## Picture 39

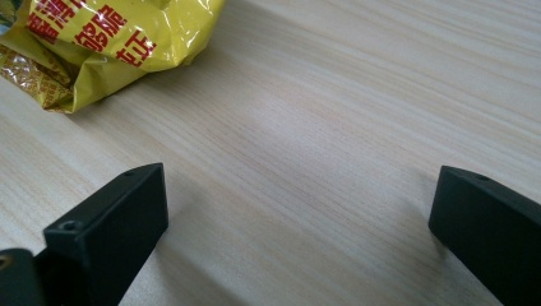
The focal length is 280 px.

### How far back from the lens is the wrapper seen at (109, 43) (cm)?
9.2 centimeters, roughly.

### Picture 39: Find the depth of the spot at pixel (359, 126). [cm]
It's roughly 11.7 centimeters from the lens.

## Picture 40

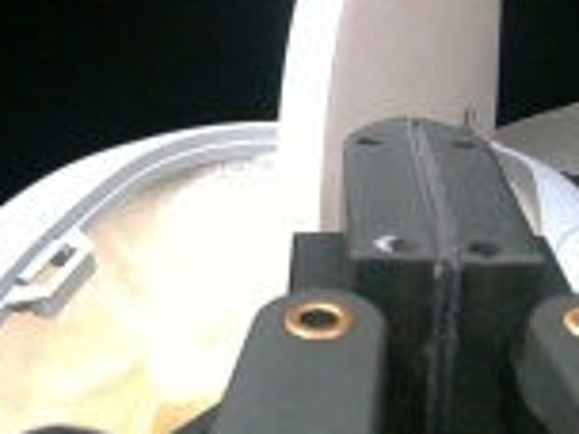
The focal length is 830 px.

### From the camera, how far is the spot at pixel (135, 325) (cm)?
It's about 33.3 centimeters away.

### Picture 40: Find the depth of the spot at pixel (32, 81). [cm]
Close to 125.5 centimeters.

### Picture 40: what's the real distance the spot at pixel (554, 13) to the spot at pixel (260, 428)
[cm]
It comes to 166.8 centimeters.

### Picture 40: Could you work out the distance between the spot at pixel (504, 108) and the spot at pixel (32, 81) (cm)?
Best guess: 93.0 centimeters.

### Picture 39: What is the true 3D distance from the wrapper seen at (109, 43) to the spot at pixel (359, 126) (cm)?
The distance is about 9.8 centimeters.

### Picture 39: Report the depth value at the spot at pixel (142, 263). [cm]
It's roughly 7.1 centimeters from the lens.

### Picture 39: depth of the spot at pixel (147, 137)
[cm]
That's 11.4 centimeters.

